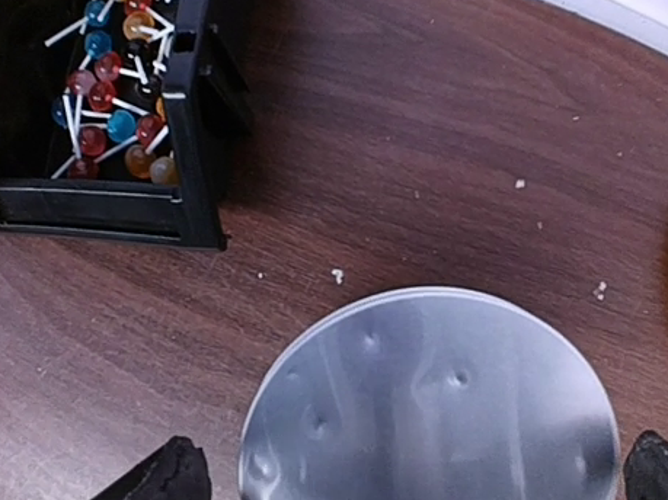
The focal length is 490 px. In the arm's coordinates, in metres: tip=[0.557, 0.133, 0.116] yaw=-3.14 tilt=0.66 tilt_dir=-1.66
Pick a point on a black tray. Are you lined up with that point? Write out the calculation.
Black tray: at (211, 79)
Going straight down, the gripper lands at: (415, 471)
Gap right in the image ≈ -0.059 m
Gap up in the image ≈ 0.103 m
Image right, in the arm's axes = (cos(yaw), sin(yaw)) = (cos(-3.14), sin(-3.14)) = (-1.000, -0.002)
Image up, in the arm's axes = (-sin(yaw), cos(yaw)) = (0.002, -1.000)
Move = gap right * image right + gap up * image up = -0.059 * (-1.000, -0.002) + 0.103 * (0.002, -1.000) = (0.059, -0.103) m
New position = tip + move = (0.557, 0.133) + (0.059, -0.103) = (0.616, 0.030) m
Distance to move = sqrt(0.059^2 + (-0.103)^2) = 0.119 m
Lined up (within 0.02 m)? 0.119 >= 0.02, so no
